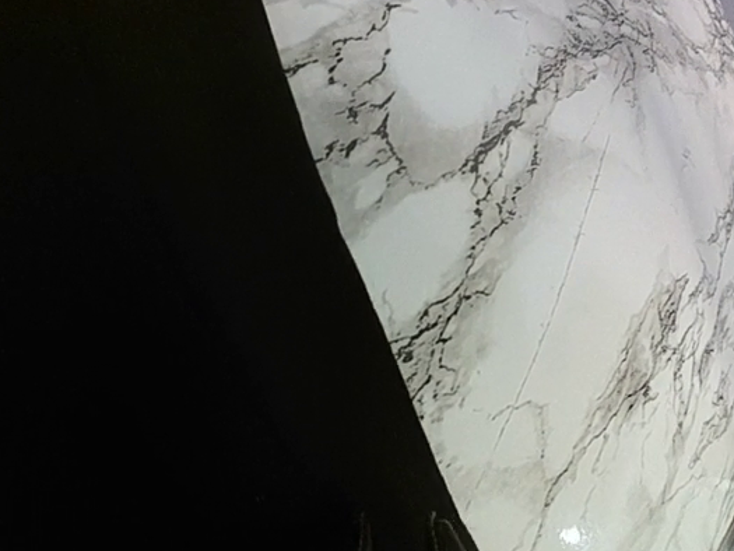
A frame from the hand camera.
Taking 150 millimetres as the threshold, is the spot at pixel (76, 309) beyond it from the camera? No.
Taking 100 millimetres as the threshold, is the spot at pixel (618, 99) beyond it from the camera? Yes.
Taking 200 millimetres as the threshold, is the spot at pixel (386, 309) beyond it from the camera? No.
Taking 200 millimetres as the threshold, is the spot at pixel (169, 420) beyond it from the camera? No.
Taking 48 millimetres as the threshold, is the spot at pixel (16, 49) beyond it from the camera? Yes.
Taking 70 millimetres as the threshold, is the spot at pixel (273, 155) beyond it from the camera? Yes.
